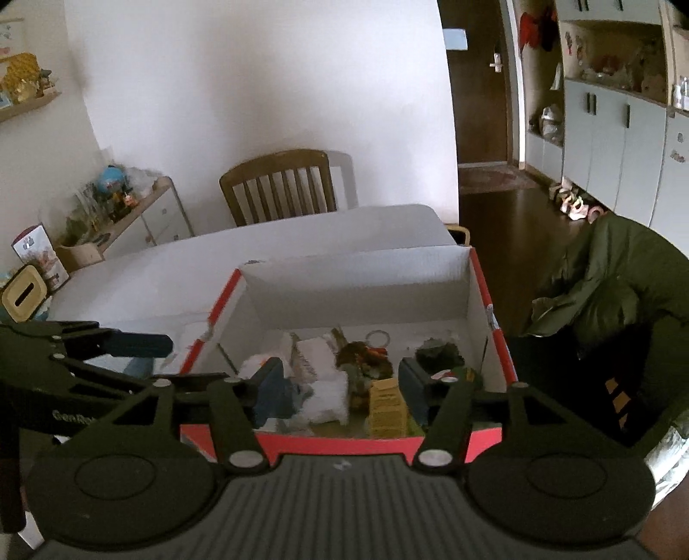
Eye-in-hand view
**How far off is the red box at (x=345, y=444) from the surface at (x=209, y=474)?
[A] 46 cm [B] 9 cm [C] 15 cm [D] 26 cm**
C

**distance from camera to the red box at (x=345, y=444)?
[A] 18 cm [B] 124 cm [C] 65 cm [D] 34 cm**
A

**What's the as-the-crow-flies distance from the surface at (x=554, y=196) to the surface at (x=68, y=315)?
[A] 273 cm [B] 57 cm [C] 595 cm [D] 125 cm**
A

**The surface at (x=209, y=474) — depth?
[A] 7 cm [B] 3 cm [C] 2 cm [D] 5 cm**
D

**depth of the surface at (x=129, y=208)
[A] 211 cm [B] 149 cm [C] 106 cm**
C

